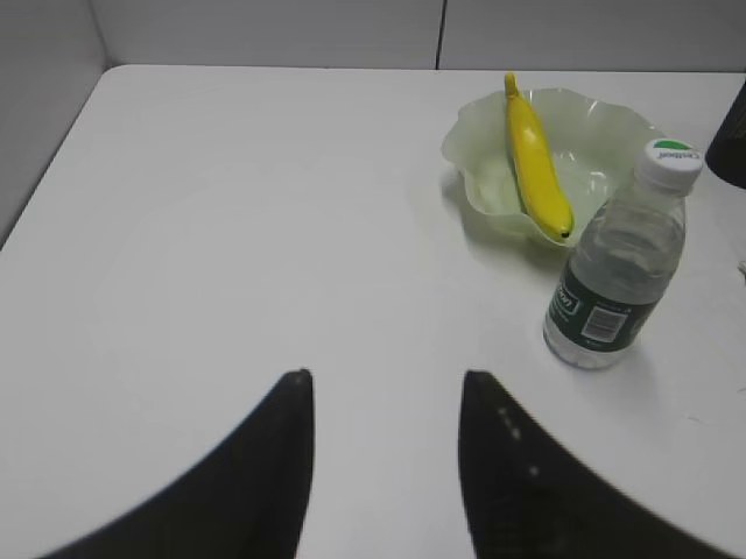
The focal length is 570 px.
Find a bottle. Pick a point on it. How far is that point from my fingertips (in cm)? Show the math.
Where the fingertips would meet: pixel (386, 427), depth: about 12.0 cm
Bottle: pixel (623, 262), depth: about 34.3 cm
Ahead = object depth - fingertip depth = 34.3 - 12.0 = 22.3 cm
Right of the fingertips: about 14.6 cm
Down from the fingertips: about -3.3 cm
Straight-line distance = sqrt(ahead^2 + right^2 + down^2) = sqrt(22.3^2 + 14.6^2 + (-3.3)^2) = 26.9 cm
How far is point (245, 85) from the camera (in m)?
0.662
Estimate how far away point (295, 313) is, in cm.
43.7
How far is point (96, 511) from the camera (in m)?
0.333
